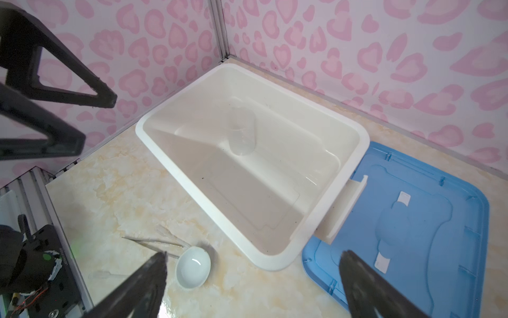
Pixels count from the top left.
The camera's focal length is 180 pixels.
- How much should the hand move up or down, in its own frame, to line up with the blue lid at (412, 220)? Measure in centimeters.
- You'd move 16.6 cm down.
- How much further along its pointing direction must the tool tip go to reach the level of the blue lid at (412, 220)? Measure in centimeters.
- 19.3 cm along the approach axis.
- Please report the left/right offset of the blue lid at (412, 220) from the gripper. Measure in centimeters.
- Best guess: 31.3 cm to the right.
